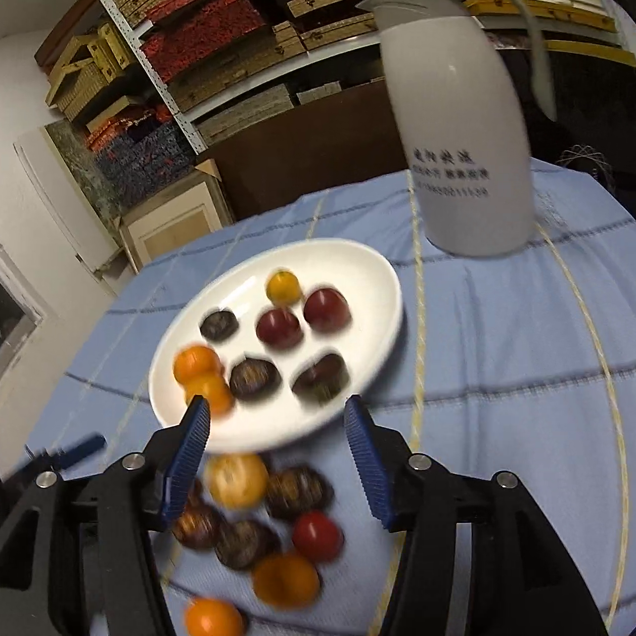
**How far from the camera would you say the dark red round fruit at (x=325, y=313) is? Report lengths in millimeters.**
254 mm

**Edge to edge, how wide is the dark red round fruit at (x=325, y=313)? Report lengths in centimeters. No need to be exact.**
4 cm

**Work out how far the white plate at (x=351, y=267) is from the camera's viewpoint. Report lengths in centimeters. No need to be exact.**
31 cm

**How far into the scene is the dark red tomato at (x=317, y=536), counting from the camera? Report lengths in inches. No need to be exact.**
6 in

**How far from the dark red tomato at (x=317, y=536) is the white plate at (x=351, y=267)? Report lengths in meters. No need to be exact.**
0.25 m

